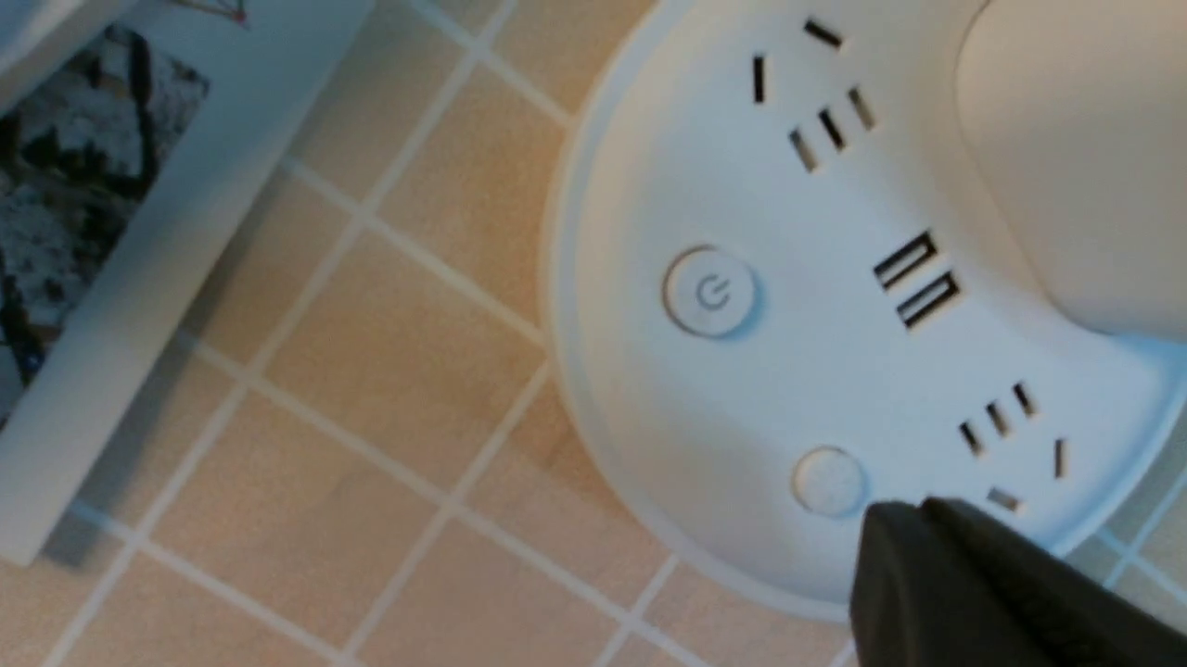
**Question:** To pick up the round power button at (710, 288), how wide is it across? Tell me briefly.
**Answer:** Something like 0.6 inches.

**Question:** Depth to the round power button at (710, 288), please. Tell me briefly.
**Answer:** It's roughly 5.8 inches from the lens.

